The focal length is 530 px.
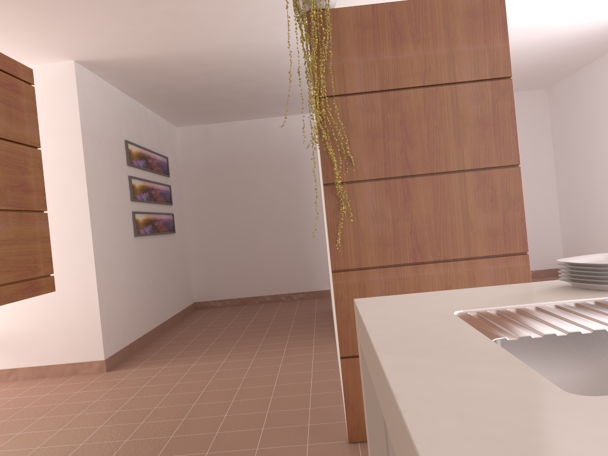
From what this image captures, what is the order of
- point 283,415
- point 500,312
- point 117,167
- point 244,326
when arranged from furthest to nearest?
point 244,326 > point 117,167 > point 283,415 > point 500,312

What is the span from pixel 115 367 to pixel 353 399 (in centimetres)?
263

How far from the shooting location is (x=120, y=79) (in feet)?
15.7

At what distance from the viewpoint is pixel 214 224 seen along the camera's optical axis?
283 inches

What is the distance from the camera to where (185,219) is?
715 centimetres

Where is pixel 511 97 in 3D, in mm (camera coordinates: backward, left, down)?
(-2387, -941, -593)

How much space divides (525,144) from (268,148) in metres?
3.44

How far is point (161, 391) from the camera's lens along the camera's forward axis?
3.54 meters

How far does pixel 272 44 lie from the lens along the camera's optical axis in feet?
14.0

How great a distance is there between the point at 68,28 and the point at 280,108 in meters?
3.36

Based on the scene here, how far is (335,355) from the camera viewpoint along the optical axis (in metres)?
4.04

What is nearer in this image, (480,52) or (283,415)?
(480,52)

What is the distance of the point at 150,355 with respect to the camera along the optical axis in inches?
183

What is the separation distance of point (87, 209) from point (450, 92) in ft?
9.96

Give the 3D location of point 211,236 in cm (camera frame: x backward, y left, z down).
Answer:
(-719, 127, 12)

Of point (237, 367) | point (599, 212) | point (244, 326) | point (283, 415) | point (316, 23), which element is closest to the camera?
point (316, 23)

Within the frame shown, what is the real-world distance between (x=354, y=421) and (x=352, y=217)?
0.95 metres

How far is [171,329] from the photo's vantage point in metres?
5.82

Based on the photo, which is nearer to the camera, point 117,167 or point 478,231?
point 478,231

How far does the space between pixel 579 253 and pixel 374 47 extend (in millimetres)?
5326

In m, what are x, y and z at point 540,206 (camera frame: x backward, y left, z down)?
(-7.04, -3.16, -0.29)

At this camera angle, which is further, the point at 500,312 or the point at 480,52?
the point at 480,52

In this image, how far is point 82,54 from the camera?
408 cm
